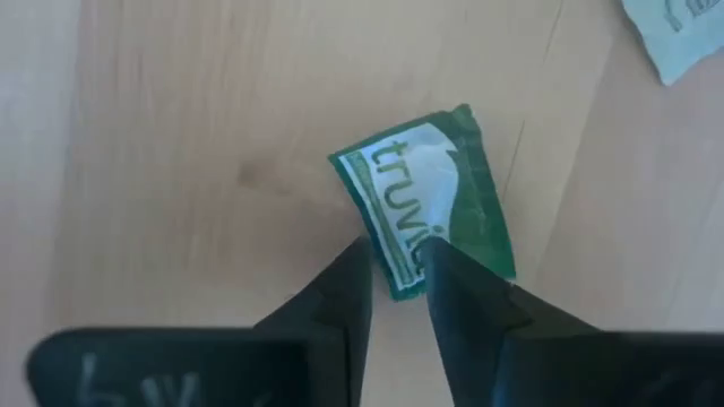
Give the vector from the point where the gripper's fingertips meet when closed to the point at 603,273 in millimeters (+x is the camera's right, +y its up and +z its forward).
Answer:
(62, -3, 0)

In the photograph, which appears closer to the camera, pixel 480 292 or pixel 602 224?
pixel 480 292

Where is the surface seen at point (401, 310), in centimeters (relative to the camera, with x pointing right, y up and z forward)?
(1.1, -3.2, 10.7)

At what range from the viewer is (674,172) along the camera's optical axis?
105 millimetres

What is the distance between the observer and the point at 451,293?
84mm

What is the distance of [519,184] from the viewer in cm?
10.3

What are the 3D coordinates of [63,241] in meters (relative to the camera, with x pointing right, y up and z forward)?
(-0.080, -0.011, 0.098)

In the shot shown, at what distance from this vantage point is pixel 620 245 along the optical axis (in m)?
0.108

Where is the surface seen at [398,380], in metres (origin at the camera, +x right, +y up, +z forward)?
(0.011, -0.055, 0.111)

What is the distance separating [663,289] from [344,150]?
0.347 feet

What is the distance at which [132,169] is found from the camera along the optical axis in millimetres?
97

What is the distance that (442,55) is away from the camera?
0.316ft

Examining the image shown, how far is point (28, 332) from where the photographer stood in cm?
10.2

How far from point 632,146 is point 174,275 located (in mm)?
134

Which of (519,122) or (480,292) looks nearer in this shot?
(480,292)

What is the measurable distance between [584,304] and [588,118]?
5.5 centimetres

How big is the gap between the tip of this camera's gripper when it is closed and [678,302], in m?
0.088

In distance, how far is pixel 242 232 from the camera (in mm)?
101

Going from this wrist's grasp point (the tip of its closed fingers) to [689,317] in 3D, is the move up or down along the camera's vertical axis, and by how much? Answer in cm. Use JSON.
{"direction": "down", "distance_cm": 1.8}

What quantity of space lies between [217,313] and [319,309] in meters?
0.051

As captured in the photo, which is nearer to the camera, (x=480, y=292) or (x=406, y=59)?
(x=480, y=292)

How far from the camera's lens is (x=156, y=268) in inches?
3.98

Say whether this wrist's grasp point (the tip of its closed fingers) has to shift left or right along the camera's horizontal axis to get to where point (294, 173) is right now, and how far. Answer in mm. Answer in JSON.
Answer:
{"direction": "left", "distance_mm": 29}

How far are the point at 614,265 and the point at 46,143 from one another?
161mm

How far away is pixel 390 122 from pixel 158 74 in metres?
0.061
